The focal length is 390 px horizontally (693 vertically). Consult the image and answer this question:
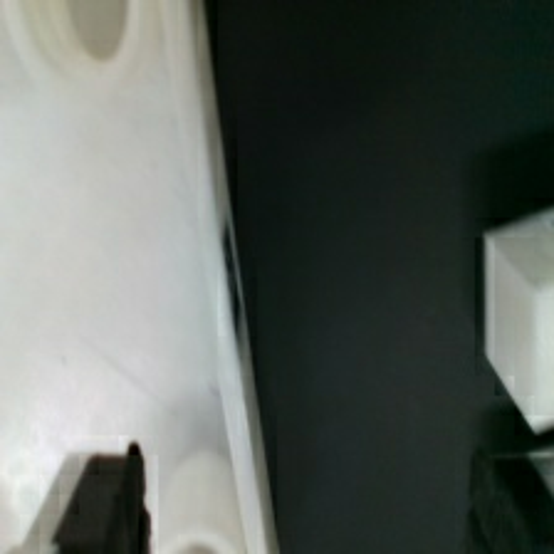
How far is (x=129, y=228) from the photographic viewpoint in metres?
0.138

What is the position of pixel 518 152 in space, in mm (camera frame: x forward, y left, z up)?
(142, -86, 25)

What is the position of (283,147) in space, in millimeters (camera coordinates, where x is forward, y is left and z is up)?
(136, -1, 25)

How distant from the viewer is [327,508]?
171mm

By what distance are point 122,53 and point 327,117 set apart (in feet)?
0.223

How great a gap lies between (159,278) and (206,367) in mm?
26

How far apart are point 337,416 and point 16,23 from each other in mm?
137

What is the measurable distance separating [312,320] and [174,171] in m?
0.060

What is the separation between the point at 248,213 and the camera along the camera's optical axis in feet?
0.459

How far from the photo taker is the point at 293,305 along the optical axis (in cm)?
14.9

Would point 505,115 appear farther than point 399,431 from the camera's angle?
No

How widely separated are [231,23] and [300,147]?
3.2 cm

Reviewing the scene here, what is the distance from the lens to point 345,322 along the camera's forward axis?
0.152 metres

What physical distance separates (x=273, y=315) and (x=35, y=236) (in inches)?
3.34

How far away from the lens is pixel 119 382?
0.494 ft

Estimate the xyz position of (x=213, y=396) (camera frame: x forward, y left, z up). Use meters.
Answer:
(0.154, 0.027, -0.028)

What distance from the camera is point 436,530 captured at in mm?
177

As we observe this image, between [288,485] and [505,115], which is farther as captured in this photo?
[288,485]

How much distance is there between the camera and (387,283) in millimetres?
149

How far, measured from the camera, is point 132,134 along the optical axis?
0.429ft

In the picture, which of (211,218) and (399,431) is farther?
(399,431)
